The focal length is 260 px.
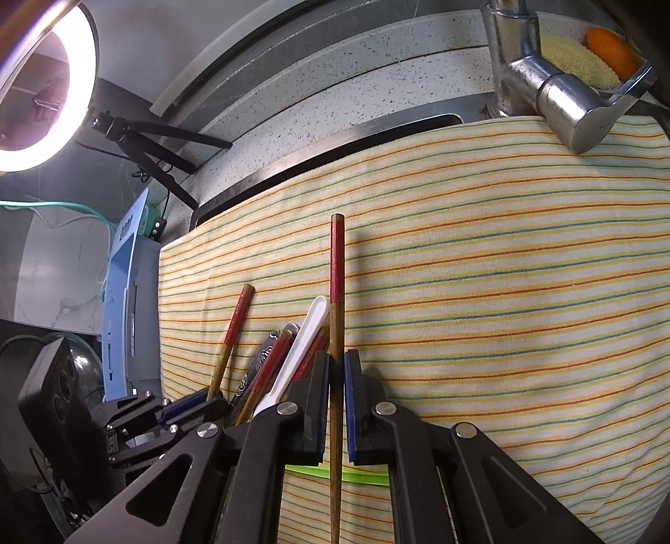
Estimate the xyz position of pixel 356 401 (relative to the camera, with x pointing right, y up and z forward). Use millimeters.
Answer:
(7, -39, 86)

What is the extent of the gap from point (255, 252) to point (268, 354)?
0.077 meters

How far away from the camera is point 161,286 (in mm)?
264

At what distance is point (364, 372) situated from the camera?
0.425 ft

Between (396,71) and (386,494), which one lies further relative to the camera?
(396,71)

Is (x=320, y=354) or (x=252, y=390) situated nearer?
(x=320, y=354)

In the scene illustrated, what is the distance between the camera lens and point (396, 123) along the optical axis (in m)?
0.185

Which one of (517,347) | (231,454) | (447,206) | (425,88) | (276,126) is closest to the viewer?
(231,454)

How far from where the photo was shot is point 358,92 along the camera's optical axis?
0.713 ft

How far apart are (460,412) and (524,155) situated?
139 millimetres

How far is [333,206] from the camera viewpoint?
0.518 feet

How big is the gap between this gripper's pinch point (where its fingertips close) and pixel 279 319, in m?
0.056

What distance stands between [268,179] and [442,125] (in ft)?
0.591

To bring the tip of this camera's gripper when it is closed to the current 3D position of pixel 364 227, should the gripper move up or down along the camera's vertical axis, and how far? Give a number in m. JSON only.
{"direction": "up", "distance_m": 0.073}

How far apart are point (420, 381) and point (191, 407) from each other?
169 mm

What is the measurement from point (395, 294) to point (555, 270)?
0.083 meters

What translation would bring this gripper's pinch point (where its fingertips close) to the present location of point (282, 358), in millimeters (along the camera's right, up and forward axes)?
(-35, -6, 26)

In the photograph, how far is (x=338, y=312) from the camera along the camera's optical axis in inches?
4.88

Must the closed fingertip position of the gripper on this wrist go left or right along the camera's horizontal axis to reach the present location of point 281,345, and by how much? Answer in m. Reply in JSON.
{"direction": "left", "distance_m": 0.035}

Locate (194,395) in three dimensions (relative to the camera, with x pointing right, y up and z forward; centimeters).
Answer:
(-11.3, -8.3, 17.2)

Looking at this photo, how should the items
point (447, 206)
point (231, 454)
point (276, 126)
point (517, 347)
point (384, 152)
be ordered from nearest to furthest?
point (231, 454) < point (517, 347) < point (447, 206) < point (384, 152) < point (276, 126)

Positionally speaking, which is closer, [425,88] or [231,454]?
[231,454]

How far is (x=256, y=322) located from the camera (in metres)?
0.175

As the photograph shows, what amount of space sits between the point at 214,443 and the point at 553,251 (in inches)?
6.13

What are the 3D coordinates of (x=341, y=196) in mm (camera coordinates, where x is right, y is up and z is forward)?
(3, 59, 156)

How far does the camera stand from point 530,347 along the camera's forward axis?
0.090m

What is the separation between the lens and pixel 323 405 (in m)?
0.086
